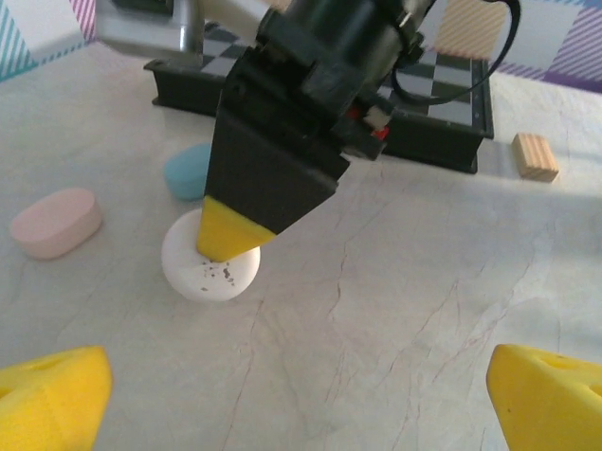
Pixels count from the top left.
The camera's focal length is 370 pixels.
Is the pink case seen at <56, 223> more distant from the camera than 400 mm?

No.

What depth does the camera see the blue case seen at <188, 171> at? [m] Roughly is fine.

Approx. 0.30 m.

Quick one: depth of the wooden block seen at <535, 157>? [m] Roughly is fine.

Approx. 0.36 m.

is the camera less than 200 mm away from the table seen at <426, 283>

No.

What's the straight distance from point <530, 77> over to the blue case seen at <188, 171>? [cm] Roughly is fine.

Approx. 57 cm.

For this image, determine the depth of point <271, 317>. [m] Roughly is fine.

Approx. 0.24 m.

